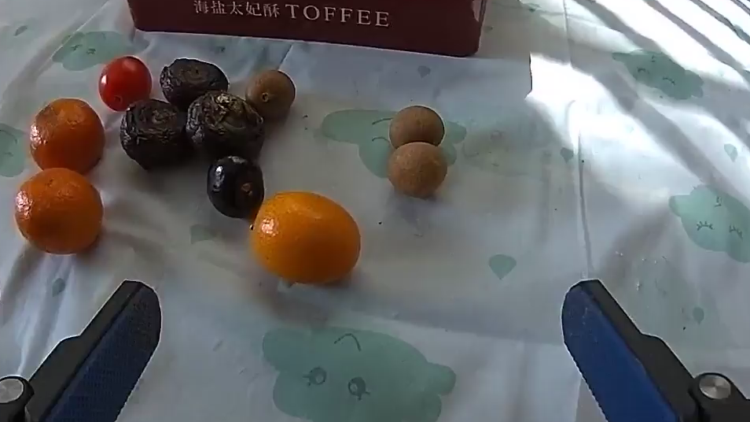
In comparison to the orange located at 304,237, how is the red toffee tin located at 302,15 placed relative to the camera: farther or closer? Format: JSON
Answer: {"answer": "farther"}
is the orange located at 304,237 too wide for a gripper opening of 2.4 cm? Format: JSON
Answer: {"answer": true}
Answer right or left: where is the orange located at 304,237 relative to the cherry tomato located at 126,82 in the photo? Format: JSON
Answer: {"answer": "right"}
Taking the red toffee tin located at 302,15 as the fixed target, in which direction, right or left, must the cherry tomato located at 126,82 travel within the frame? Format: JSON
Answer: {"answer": "right"}
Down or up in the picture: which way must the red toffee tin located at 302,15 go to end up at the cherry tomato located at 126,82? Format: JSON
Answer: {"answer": "down"}
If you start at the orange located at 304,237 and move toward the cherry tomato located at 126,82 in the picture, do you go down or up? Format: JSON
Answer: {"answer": "up"}
